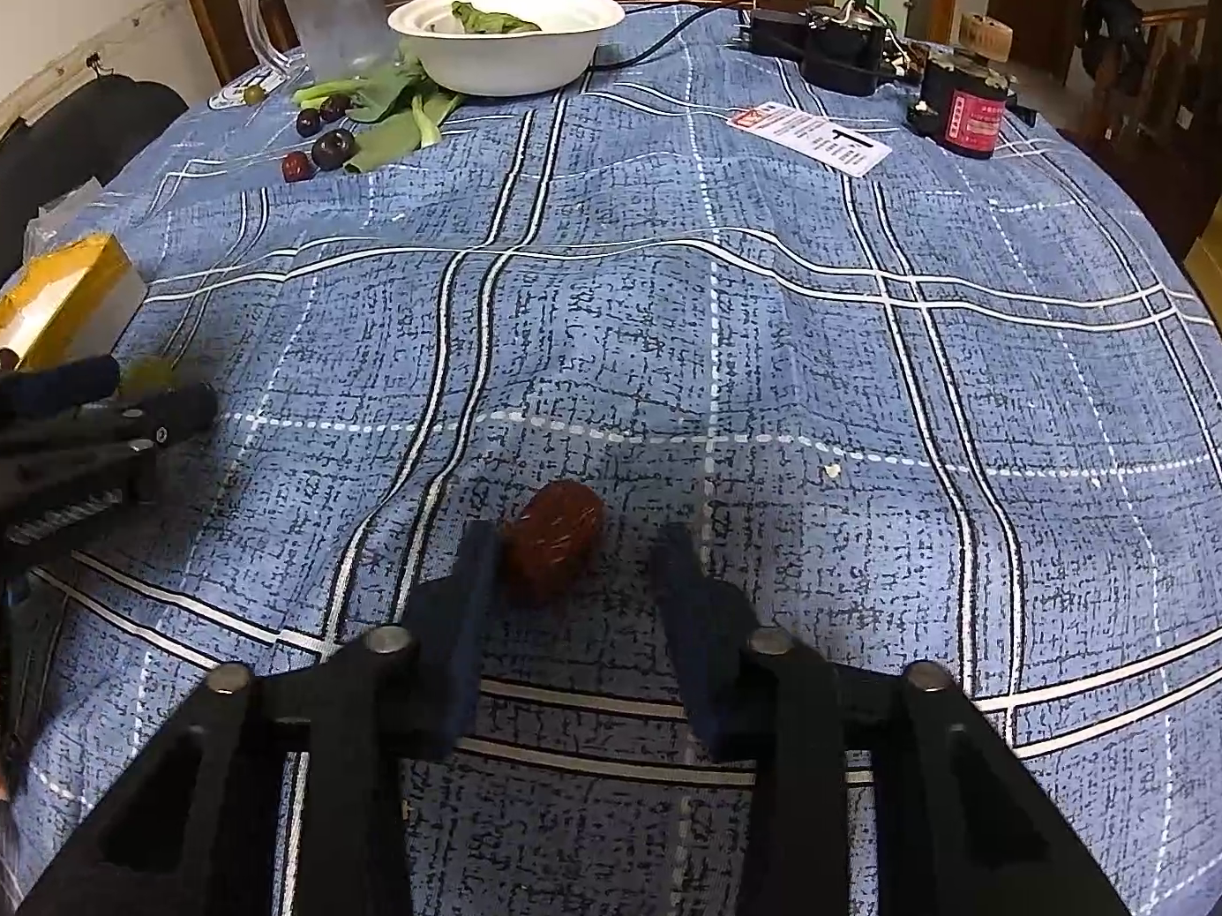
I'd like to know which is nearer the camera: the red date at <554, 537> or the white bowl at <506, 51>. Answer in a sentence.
Looking at the red date at <554, 537> and the white bowl at <506, 51>, the camera sits closer to the red date.
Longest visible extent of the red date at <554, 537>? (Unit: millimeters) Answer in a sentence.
A ruler laid along the red date at <554, 537> would read about 30 mm.
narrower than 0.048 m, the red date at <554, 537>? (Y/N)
Y
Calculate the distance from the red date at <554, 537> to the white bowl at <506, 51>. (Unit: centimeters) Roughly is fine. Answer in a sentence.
Going straight from the red date at <554, 537> to the white bowl at <506, 51> covers 26 cm.
